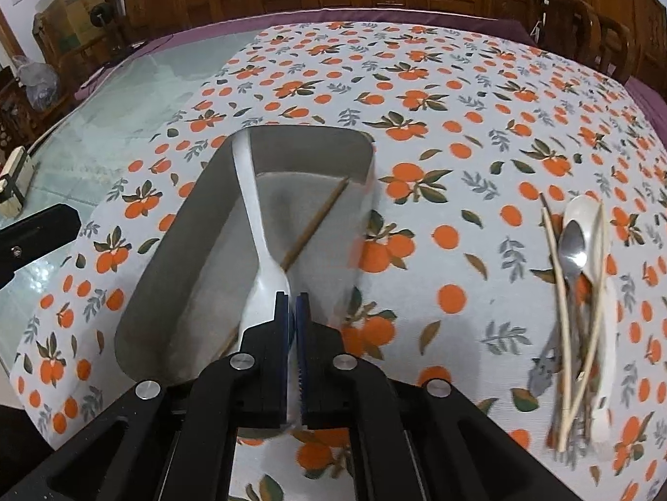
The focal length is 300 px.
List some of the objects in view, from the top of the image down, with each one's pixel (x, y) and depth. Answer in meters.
- wooden chopstick: [294, 252], 0.221 m
- gray metal tray: [187, 302], 0.216 m

